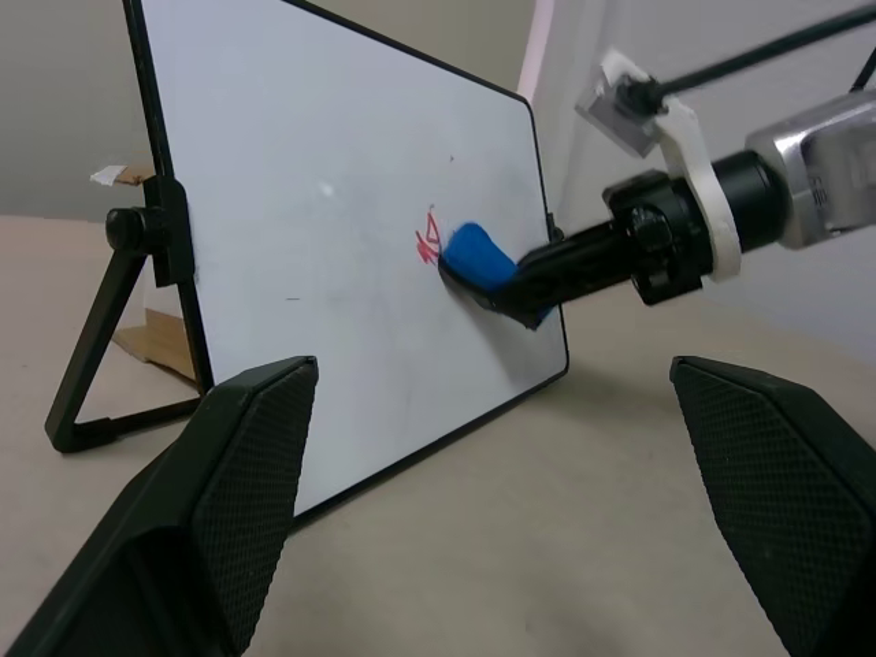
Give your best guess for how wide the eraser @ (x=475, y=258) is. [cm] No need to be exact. Probably around 4 cm.
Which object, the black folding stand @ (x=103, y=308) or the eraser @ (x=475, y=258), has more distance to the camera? The eraser is more distant.
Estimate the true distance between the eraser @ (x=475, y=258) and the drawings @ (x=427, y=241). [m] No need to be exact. Close to 0.03 m.
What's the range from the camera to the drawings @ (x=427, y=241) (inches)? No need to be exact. The drawings @ (x=427, y=241) sits about 10 in away.
